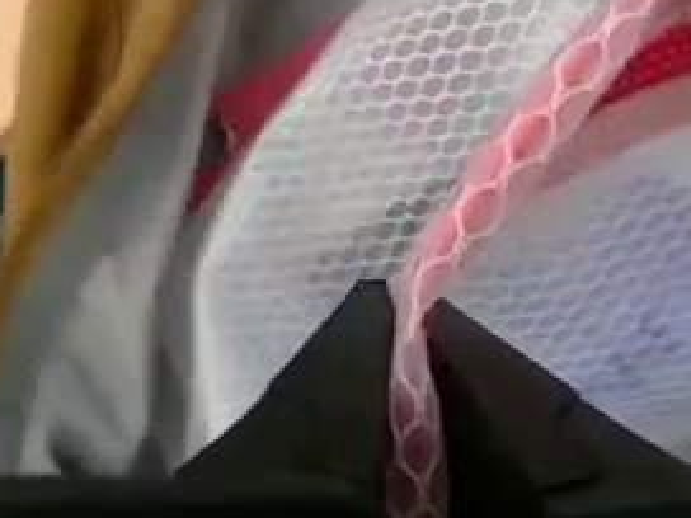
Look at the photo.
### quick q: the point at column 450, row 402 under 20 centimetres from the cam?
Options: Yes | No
Yes

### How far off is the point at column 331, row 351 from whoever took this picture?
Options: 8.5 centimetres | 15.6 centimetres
8.5 centimetres

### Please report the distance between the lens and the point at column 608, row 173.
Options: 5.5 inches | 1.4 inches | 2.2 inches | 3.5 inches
5.5 inches

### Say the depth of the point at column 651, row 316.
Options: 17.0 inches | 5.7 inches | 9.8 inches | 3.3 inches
5.7 inches

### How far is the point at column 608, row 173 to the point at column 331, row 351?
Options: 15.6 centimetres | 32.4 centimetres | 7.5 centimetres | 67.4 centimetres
7.5 centimetres

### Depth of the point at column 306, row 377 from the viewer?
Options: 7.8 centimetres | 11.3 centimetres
7.8 centimetres

